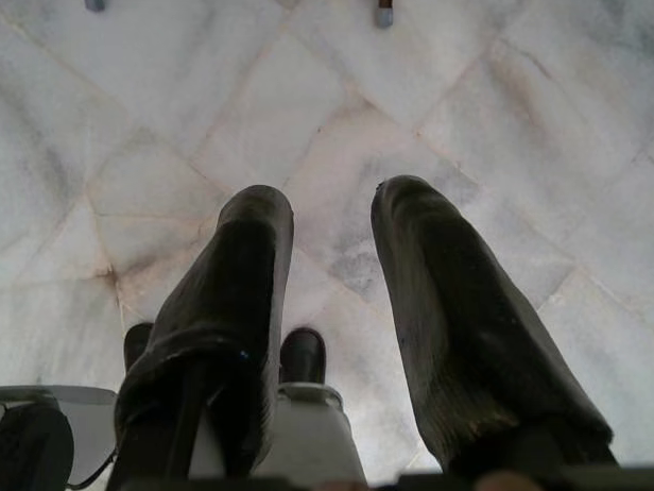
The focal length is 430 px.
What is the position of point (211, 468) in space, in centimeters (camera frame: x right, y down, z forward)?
(-2.1, 4.1, 7.8)

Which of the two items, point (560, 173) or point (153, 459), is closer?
point (153, 459)

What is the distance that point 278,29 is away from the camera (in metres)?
0.659

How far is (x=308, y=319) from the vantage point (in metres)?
0.651

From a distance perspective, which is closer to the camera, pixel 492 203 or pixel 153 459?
pixel 153 459

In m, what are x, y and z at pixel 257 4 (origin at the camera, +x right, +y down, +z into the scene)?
(-0.110, -0.379, 0.661)

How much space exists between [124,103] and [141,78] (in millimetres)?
49

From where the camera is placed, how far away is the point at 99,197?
668 mm

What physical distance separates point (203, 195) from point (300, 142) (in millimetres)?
172

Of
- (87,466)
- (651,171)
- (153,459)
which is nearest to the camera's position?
(153,459)

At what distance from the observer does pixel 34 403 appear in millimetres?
315

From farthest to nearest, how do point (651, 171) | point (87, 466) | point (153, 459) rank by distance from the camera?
1. point (651, 171)
2. point (87, 466)
3. point (153, 459)

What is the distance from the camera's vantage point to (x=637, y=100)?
64.4 cm

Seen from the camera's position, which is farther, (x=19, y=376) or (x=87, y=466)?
(x=19, y=376)

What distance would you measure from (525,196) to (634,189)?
164 millimetres

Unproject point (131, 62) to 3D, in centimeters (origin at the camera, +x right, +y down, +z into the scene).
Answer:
(-31.3, -29.2, 66.9)

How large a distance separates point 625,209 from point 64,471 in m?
0.766

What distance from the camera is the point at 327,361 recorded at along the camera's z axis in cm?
64.9

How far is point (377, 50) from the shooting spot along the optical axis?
0.654 metres

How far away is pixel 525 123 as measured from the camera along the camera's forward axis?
64.9 centimetres

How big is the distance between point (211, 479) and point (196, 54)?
0.712 metres

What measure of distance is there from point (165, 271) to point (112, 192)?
0.498 ft

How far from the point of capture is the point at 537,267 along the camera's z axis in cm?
65.1
